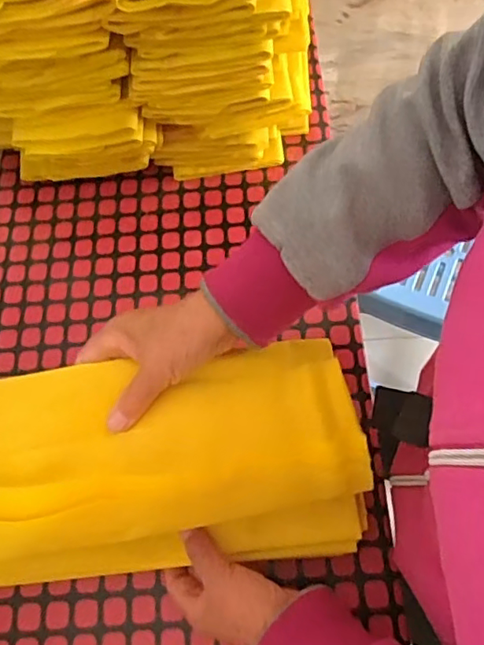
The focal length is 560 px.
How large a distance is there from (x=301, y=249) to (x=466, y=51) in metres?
0.150

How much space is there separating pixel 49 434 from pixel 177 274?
257mm

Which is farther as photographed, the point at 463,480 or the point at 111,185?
the point at 111,185

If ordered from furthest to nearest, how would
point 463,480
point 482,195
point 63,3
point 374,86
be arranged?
point 374,86 → point 63,3 → point 482,195 → point 463,480

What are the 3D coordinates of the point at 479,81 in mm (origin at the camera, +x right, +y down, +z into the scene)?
(138, -140, 316)

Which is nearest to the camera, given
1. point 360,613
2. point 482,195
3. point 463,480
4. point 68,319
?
point 463,480

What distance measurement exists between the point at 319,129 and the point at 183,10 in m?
0.280

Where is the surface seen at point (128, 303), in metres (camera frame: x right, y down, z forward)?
(-0.122, -0.023, 0.602)

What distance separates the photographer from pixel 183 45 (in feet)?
1.560

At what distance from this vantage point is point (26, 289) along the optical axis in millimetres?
620

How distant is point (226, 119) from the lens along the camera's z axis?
572 millimetres

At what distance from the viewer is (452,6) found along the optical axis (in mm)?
1099

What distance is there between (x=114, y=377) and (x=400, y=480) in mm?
237

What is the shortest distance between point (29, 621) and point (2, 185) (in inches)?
18.74

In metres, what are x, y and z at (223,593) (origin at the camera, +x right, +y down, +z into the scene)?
(-0.013, 0.191, 0.405)

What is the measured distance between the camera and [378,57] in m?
1.176

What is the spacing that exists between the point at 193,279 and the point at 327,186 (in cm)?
26.7

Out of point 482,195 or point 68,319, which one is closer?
point 482,195

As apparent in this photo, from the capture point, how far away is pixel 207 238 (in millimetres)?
627

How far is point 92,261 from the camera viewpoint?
2.047 ft

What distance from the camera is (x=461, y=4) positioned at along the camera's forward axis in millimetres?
1096

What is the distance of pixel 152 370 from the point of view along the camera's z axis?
395 millimetres
